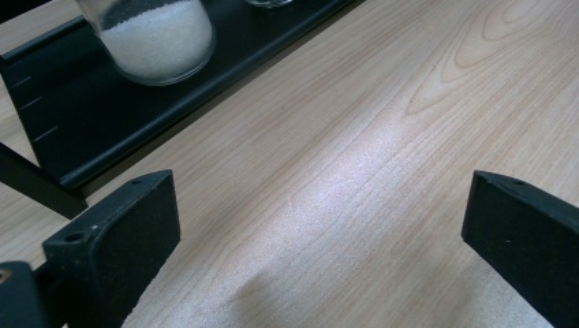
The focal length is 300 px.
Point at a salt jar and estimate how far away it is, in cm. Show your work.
Pixel: (156, 33)
Endpoints: (103, 43), (213, 43)
Span in pixels = 213 - 103 = 110 px
Actual span ≈ 6.1 cm
Depth = focal length * actual span / span in pixels = 300 * 6.1 / 110 = 16.6 cm
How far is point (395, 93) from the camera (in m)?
0.157
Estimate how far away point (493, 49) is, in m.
0.162
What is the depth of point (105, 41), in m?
0.163
